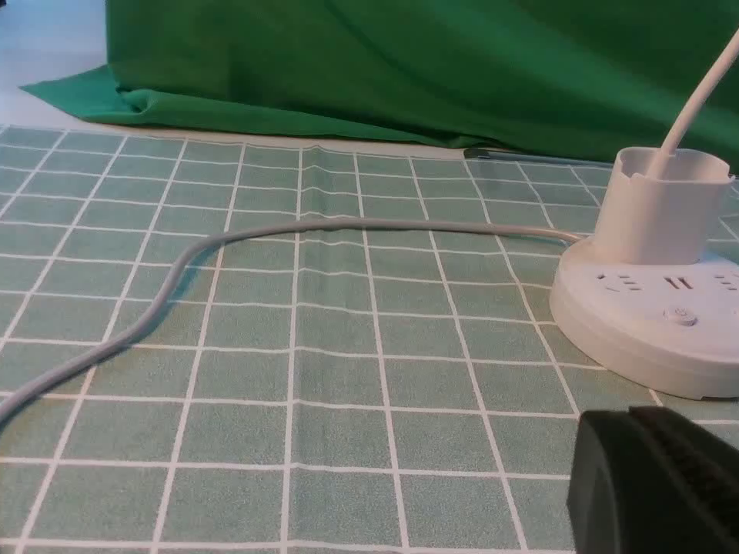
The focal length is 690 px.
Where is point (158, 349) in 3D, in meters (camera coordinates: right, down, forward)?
(-0.111, 0.038, 0.364)

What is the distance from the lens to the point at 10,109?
2.043ft

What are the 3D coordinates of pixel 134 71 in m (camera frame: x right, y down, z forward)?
(-0.212, -0.185, 0.629)

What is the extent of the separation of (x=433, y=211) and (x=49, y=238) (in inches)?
10.59

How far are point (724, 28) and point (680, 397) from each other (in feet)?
1.227

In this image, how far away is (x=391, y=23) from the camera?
59.3 cm

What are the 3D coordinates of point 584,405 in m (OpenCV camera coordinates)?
(0.111, 0.067, 0.359)

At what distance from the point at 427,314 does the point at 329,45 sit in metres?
0.306

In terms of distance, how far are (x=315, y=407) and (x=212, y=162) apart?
0.298m

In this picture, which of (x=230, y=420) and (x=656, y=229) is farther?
(x=656, y=229)

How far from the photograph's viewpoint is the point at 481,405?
35.1cm

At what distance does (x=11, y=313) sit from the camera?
0.379 meters

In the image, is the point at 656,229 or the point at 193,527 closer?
the point at 193,527

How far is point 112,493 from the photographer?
285 millimetres

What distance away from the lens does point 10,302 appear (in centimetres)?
38.7

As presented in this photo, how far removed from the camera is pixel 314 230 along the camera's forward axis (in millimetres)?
491

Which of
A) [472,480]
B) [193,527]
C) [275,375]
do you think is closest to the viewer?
[193,527]

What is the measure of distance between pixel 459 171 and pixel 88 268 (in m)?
0.319

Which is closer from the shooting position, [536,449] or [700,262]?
[536,449]

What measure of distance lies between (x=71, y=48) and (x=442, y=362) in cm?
63.4

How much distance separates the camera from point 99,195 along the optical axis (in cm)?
50.4

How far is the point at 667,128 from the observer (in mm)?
631

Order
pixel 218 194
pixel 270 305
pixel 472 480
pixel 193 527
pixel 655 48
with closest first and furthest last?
pixel 193 527 < pixel 472 480 < pixel 270 305 < pixel 218 194 < pixel 655 48
